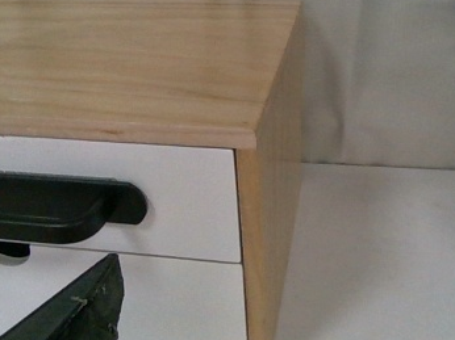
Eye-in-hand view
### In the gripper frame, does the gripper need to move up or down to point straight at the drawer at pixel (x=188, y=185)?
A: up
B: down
B: down

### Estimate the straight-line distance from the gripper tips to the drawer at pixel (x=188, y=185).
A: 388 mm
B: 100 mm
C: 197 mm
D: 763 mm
C: 197 mm

